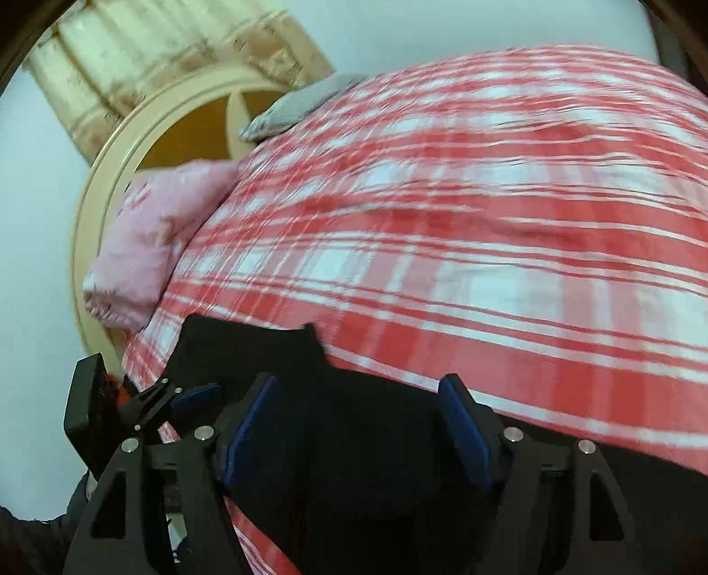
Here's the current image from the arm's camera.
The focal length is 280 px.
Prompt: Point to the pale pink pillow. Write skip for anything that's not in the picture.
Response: column 151, row 237

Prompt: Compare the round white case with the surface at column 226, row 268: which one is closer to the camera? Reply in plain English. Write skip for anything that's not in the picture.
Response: skip

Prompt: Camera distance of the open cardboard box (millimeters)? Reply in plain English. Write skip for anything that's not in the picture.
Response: skip

